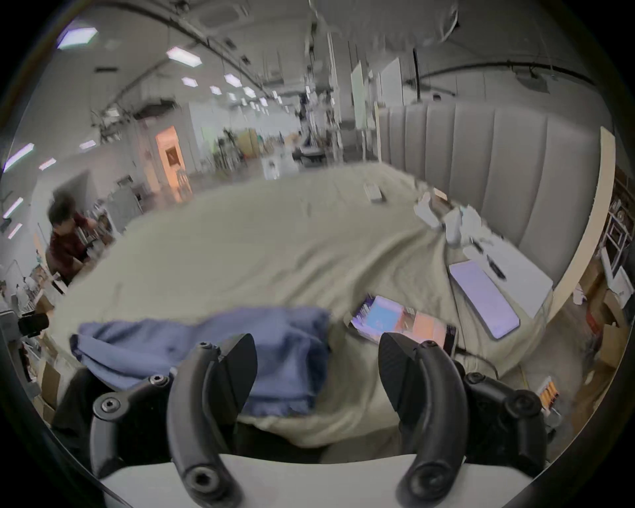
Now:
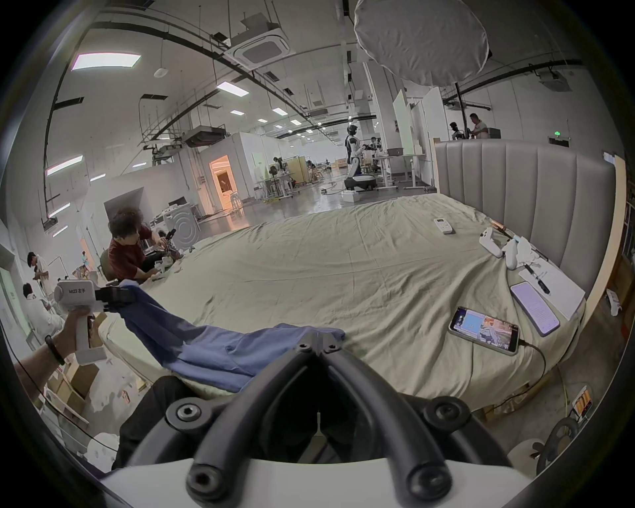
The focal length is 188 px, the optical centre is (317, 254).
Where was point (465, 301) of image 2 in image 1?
[380, 285]
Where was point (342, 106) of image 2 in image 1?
[300, 77]
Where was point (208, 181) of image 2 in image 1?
[155, 156]
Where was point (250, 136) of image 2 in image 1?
[201, 108]
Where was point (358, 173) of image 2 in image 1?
[307, 144]
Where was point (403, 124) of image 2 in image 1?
[358, 97]
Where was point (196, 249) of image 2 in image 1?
[126, 231]
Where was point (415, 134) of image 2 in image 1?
[369, 108]
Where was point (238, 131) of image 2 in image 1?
[188, 102]
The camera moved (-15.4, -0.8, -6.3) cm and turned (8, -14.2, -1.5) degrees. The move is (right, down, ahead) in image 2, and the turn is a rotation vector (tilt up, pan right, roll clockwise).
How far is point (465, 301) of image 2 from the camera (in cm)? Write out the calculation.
In image 1: (380, 285)
Lens distortion: too large to triangulate
Estimated depth ≈ 32.2 cm
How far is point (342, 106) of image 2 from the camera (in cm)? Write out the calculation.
In image 1: (300, 77)
Lens distortion: too large to triangulate
Estimated depth ≈ 608.9 cm
